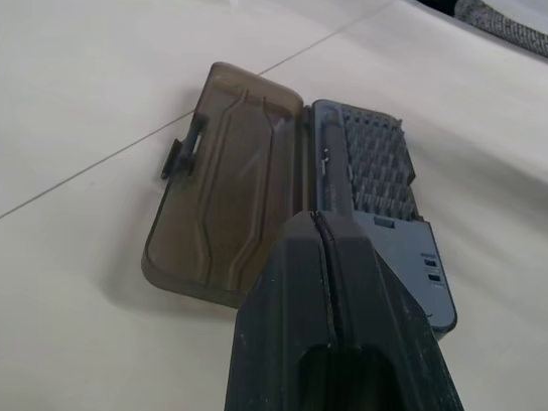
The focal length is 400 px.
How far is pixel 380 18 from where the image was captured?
56.2 cm

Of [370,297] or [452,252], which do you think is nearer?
[370,297]

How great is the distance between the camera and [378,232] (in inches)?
9.22

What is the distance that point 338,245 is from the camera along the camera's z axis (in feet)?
0.239

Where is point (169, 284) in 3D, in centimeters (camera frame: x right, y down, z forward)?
(-5.0, 3.8, 19.2)

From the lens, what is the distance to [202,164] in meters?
0.244

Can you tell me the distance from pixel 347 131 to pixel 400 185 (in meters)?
0.061

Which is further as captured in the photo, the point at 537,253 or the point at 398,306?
the point at 537,253

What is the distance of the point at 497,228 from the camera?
29.4 cm

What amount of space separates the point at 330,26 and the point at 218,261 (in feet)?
1.303

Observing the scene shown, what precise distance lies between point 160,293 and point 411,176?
0.613 ft

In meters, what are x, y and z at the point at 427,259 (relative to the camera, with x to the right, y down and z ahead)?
(0.089, 0.031, 0.229)

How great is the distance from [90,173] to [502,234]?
0.951 ft

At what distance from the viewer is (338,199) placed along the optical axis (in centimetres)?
23.8

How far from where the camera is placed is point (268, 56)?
399 mm

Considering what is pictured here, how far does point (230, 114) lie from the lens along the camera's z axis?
0.934 ft

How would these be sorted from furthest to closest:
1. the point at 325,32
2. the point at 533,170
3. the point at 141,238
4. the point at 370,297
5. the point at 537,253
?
the point at 325,32
the point at 533,170
the point at 537,253
the point at 141,238
the point at 370,297

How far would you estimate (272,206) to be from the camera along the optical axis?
242mm

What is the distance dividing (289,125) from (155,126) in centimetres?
9.9

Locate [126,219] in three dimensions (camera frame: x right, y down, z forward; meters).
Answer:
(-0.085, 0.008, 0.231)

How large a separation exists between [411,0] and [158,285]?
2.238ft

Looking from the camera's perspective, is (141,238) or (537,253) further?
(537,253)

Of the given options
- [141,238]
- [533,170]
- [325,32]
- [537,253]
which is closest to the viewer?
[141,238]
